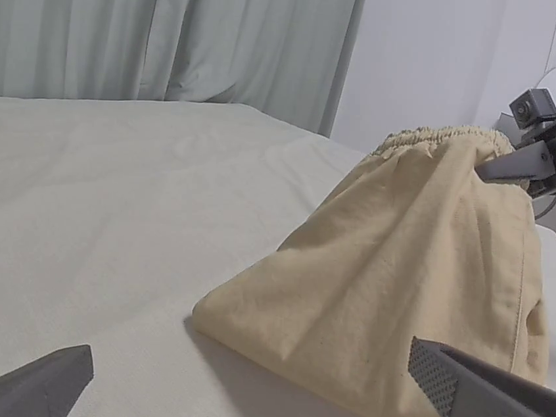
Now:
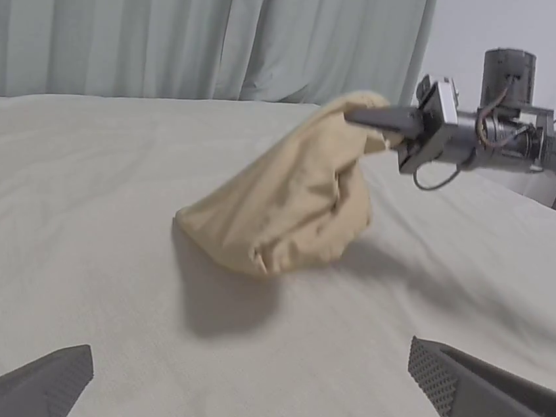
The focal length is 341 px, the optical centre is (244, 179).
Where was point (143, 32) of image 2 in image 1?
[64, 30]
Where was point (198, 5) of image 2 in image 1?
[121, 3]
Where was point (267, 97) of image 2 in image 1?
[193, 97]
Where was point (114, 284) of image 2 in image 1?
[8, 295]
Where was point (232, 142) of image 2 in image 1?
[150, 142]
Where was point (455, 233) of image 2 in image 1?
hidden
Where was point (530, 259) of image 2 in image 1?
hidden
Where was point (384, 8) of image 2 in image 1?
[312, 9]
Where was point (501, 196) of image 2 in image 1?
hidden
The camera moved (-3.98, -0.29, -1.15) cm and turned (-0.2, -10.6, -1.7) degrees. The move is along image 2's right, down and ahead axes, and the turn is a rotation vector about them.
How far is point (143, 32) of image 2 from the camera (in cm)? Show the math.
Same point in image 1: (64, 30)
Lens distortion: too large to triangulate
Depth by eye ≈ 106.2 cm
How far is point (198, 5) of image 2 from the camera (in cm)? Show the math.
Same point in image 1: (121, 3)
Lens distortion: too large to triangulate
Depth by eye ≈ 115.8 cm
